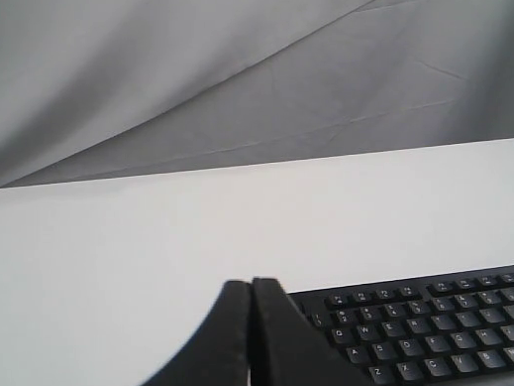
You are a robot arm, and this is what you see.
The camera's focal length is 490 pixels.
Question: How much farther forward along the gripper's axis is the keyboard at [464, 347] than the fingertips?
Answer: Roughly 178 millimetres.

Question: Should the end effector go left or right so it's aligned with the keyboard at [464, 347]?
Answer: Should be right.

